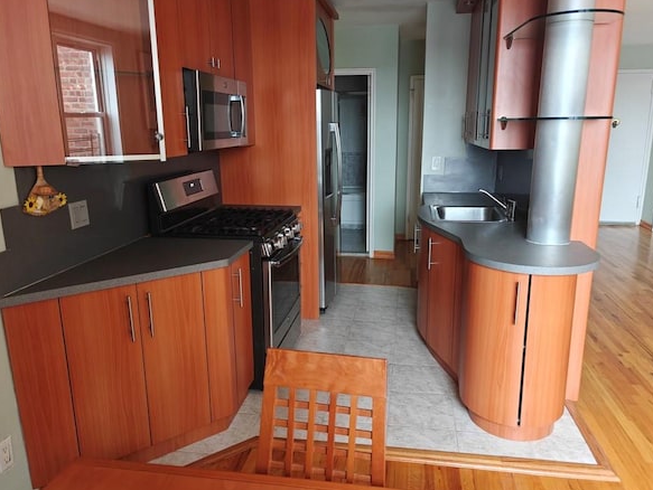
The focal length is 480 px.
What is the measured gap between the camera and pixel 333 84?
4.39m

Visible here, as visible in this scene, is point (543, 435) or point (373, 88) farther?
point (373, 88)

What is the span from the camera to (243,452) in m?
2.30

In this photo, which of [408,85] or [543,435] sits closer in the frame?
[543,435]

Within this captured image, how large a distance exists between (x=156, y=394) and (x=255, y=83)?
90.7 inches

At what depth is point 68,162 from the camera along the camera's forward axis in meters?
1.78

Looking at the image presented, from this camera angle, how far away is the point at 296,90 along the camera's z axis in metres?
3.48

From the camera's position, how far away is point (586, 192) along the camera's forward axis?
8.05 feet

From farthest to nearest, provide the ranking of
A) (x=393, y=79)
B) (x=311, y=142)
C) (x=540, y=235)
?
1. (x=393, y=79)
2. (x=311, y=142)
3. (x=540, y=235)

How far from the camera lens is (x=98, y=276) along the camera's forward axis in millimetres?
1997

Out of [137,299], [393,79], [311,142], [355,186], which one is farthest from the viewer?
[355,186]

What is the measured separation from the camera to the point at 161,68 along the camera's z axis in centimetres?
220

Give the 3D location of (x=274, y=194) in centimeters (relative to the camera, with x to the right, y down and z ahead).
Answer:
(-39, -39, 367)

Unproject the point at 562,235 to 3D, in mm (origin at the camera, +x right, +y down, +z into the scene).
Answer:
(1180, -48, 2389)

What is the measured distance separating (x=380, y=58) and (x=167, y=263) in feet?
12.7

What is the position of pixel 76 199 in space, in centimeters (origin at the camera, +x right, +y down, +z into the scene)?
(-111, -20, 217)

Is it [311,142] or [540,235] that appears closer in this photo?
[540,235]

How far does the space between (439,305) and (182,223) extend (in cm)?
167

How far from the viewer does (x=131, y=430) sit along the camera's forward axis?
6.96ft

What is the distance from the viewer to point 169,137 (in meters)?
2.28

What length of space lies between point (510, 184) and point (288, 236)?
171 centimetres

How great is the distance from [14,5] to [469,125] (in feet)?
9.84

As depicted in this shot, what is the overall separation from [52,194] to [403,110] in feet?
16.1
